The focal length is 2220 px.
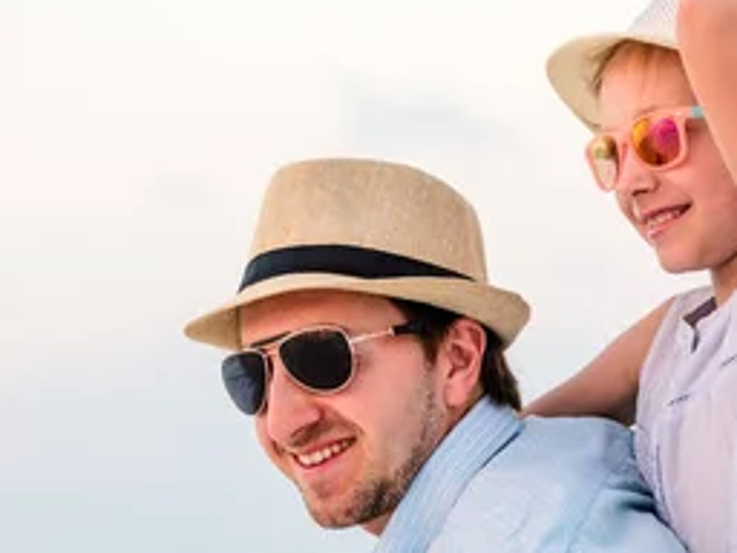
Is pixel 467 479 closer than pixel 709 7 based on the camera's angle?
No

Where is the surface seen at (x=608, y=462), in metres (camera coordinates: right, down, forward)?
(0.31, 0.24, 2.81)

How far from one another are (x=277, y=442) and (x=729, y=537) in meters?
0.72

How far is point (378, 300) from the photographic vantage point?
306 centimetres

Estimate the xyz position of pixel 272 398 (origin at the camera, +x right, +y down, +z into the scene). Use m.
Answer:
(-0.13, 0.17, 3.05)

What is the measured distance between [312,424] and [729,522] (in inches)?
26.2

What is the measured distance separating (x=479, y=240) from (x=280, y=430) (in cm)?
44

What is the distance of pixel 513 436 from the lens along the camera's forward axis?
115 inches

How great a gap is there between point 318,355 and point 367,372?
0.07 metres

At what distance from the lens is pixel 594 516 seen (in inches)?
102

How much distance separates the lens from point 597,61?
3.04m

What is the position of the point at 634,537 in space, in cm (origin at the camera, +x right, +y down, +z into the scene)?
(31, 31, 259)

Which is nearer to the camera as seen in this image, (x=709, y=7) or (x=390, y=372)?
(x=709, y=7)

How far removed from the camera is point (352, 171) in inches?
123

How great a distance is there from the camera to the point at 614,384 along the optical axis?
3230mm

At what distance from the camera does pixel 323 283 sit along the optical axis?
9.84 feet

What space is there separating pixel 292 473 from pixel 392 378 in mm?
196

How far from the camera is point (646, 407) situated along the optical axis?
2911 millimetres

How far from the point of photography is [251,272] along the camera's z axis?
3.13 meters

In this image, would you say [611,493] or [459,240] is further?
[459,240]

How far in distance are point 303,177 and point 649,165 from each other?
1.83 ft
